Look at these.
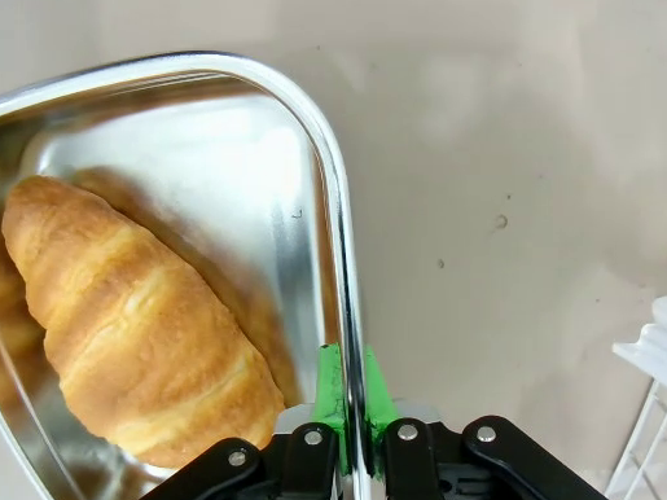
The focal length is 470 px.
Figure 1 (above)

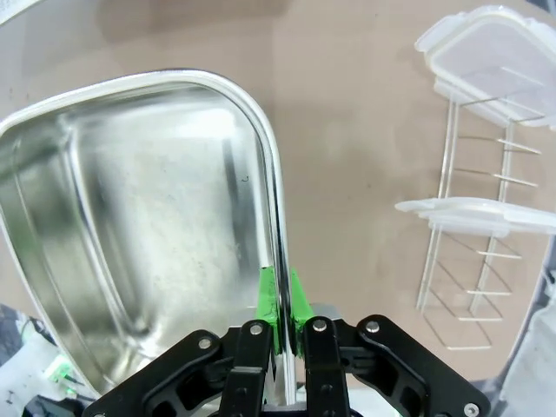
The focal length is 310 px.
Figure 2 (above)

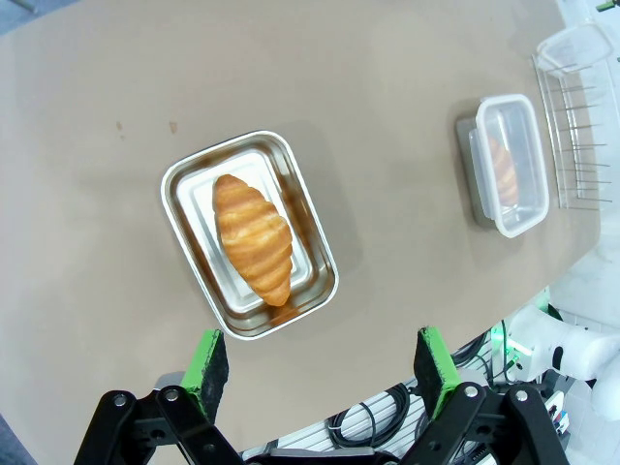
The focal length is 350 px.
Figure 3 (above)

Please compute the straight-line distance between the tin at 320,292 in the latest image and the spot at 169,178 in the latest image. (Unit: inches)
7.8in
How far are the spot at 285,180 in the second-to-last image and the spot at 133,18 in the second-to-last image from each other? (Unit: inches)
11.8in
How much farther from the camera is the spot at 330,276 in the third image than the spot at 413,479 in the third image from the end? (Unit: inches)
11.6in
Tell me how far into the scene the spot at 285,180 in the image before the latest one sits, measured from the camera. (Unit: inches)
14.3in
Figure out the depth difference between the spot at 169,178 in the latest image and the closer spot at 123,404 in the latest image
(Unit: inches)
9.2in
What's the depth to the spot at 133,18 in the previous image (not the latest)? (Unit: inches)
13.1in
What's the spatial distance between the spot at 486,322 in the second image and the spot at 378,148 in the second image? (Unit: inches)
12.1in
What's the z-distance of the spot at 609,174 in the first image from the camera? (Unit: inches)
5.9in
